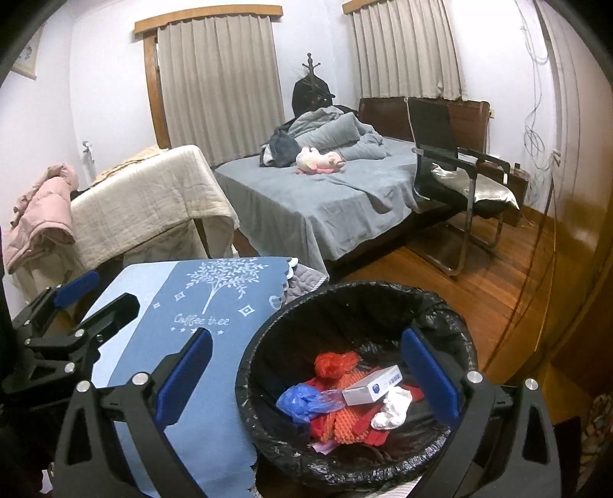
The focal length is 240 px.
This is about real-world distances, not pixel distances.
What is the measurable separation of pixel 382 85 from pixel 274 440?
3.26 meters

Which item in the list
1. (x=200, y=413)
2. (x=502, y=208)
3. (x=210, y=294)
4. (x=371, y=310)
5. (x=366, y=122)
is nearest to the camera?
(x=200, y=413)

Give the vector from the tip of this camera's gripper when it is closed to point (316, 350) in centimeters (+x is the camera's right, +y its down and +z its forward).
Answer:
(1.7, 13.0, 28.7)

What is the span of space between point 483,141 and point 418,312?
2.29 meters

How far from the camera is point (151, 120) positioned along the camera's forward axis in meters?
1.85

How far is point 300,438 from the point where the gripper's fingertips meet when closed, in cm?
20.0

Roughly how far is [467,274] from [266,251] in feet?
4.13

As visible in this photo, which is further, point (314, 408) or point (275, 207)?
point (275, 207)

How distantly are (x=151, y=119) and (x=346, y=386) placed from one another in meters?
2.95

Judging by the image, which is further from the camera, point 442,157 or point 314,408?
point 442,157

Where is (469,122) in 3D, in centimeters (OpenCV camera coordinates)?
(158.7, -136.4, 159.0)

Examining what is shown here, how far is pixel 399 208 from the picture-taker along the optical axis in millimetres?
1217

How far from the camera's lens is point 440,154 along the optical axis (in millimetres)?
921

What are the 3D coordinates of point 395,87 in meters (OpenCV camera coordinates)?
(1.050, -2.061, 2.084)

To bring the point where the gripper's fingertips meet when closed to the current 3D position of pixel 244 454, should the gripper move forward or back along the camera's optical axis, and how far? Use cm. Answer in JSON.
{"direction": "forward", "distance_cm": 9.8}

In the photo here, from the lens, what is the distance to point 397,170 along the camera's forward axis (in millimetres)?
1265

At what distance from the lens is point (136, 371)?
1.034 ft

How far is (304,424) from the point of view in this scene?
27.3 centimetres

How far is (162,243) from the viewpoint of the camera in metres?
1.89

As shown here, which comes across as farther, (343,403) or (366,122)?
(366,122)

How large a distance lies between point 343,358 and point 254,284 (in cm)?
23.8

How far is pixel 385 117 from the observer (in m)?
2.45

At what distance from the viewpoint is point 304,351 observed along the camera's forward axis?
1.316 ft

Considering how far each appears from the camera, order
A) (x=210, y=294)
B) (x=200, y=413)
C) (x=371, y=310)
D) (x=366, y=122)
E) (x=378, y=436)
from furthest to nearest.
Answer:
(x=366, y=122)
(x=210, y=294)
(x=371, y=310)
(x=378, y=436)
(x=200, y=413)

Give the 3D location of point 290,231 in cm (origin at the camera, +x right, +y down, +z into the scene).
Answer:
(-7.6, -13.6, 106.5)

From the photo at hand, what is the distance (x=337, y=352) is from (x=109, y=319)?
410 millimetres

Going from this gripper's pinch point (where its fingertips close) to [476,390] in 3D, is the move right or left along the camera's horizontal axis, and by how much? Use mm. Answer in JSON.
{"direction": "right", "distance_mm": 60}
